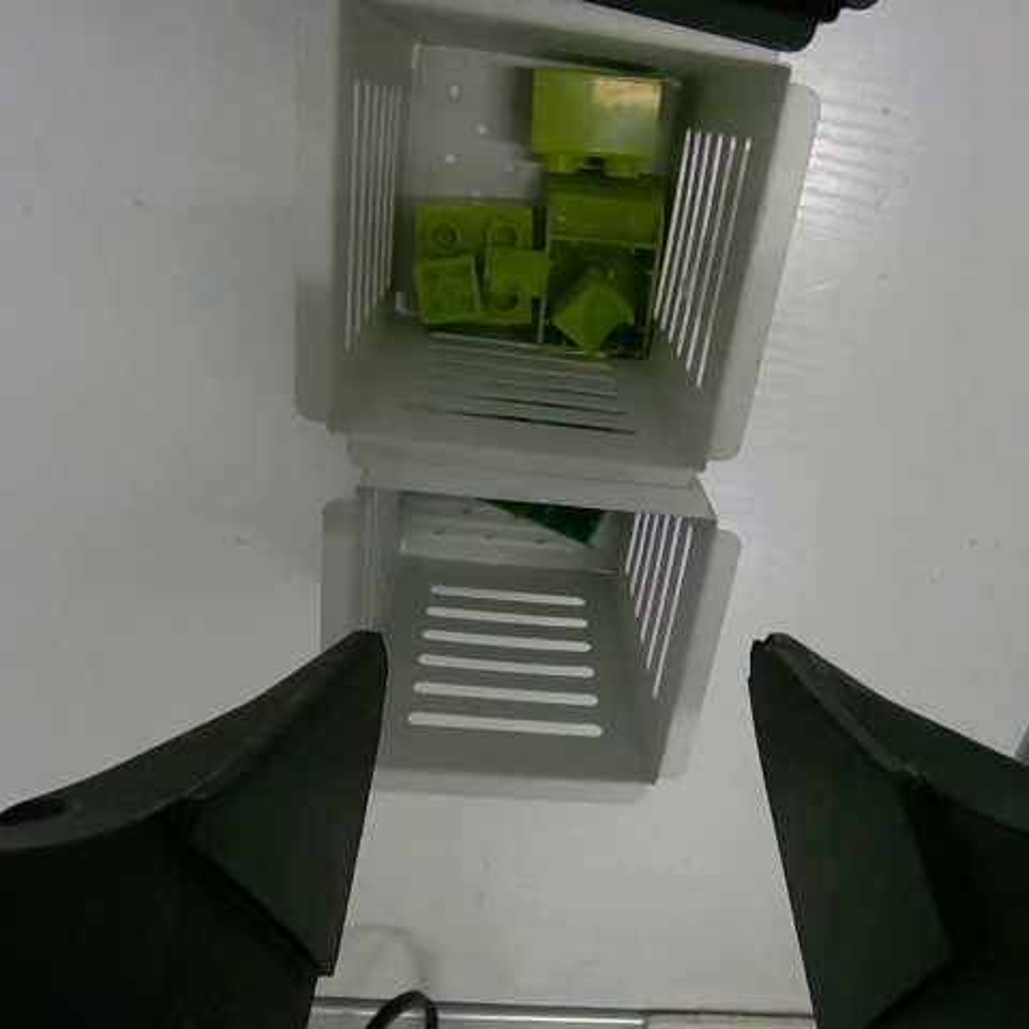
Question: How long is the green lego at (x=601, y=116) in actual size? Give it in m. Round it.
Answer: 0.03 m.

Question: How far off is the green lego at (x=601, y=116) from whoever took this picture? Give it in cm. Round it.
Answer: 21 cm.

